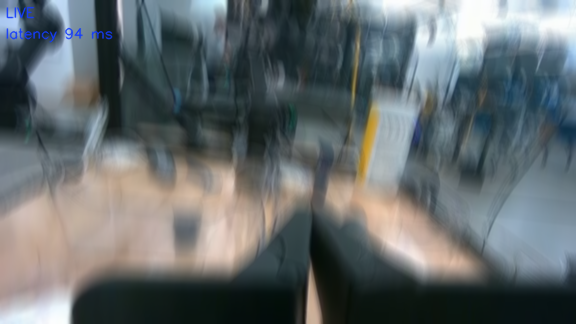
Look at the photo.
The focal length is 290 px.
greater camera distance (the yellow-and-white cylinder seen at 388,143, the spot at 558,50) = the spot at 558,50
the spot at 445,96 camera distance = 482 centimetres
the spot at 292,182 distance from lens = 63 centimetres
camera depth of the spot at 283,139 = 81 centimetres
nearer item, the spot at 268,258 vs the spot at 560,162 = the spot at 268,258
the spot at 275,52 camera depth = 51 centimetres
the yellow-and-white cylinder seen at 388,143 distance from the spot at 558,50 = 614 centimetres
